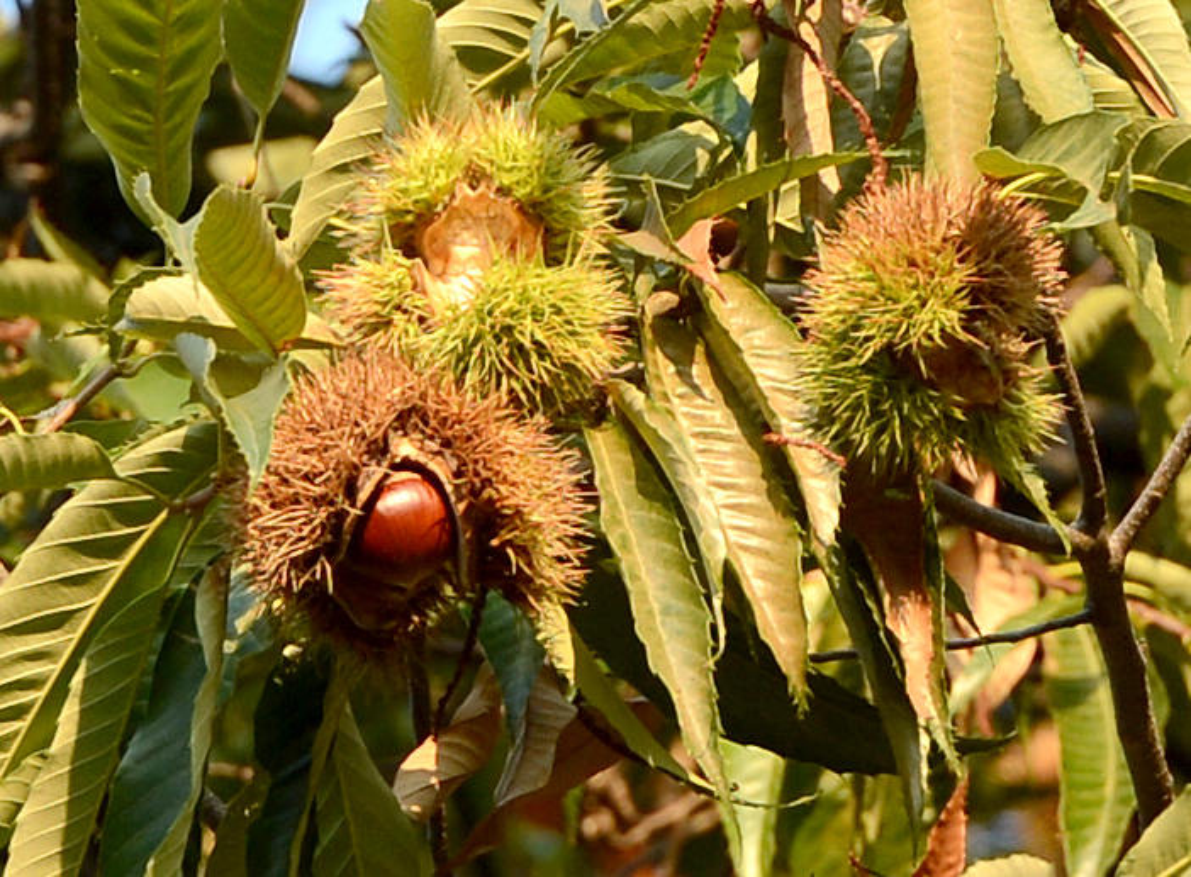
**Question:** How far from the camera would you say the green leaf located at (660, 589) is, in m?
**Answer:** Roughly 0.660 meters.

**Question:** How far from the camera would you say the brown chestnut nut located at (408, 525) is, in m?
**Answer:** Roughly 0.644 meters.

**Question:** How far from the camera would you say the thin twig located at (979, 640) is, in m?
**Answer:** Roughly 0.753 meters.

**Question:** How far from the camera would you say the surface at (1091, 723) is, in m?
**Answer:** Roughly 0.921 meters.

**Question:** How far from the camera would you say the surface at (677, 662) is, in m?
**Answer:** Roughly 0.648 meters.

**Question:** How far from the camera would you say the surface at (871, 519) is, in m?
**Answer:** Roughly 0.682 meters.

